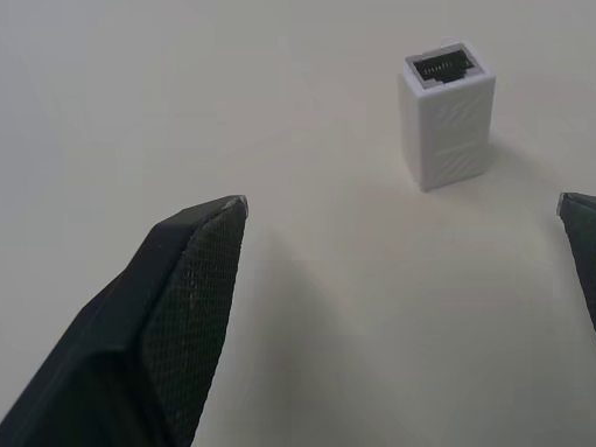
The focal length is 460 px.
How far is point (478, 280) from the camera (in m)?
0.111
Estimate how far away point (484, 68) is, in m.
0.112
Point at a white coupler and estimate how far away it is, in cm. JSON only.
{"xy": [447, 116], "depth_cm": 11.5}
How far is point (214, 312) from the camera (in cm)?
7.7
